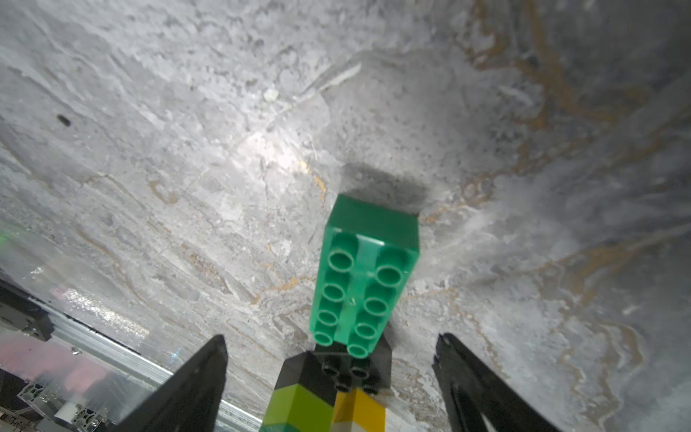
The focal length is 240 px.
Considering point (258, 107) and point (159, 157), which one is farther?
point (159, 157)

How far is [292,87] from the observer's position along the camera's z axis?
7.8 cm

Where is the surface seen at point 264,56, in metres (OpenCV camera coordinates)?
(-0.022, -0.045, 0.075)

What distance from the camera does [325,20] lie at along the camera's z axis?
2.62 inches

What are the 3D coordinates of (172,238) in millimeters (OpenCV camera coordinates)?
(-89, 14, 132)

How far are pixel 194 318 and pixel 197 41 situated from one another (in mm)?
169

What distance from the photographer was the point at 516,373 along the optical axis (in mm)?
126

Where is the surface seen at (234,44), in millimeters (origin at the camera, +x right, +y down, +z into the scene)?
(-31, -48, 75)

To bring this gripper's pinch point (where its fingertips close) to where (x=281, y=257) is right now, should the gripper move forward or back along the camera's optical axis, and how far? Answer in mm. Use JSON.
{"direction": "forward", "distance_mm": 26}

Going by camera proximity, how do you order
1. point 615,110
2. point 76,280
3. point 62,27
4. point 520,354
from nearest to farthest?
1. point 615,110
2. point 62,27
3. point 520,354
4. point 76,280

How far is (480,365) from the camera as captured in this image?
0.075 metres

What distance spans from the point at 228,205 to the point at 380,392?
158 millimetres

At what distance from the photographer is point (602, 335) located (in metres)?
0.101

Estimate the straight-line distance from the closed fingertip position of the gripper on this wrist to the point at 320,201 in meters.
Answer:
0.055

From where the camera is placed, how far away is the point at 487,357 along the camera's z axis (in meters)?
0.125

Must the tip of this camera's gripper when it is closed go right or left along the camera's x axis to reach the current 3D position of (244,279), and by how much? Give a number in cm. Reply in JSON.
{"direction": "left", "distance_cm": 5.2}

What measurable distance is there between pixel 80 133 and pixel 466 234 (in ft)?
0.558

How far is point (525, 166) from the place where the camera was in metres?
0.074

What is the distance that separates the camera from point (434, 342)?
0.128 meters

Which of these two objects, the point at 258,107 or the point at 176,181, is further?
the point at 176,181

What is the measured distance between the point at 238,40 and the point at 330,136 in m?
0.038

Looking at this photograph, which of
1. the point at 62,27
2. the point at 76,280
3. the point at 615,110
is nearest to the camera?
the point at 615,110

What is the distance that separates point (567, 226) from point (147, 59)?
15.3 centimetres

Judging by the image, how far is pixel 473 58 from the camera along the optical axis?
64 mm

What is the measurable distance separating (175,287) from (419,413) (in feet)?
0.619

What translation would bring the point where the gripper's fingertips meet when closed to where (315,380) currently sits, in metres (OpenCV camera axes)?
(-0.013, 0.051, 0.059)
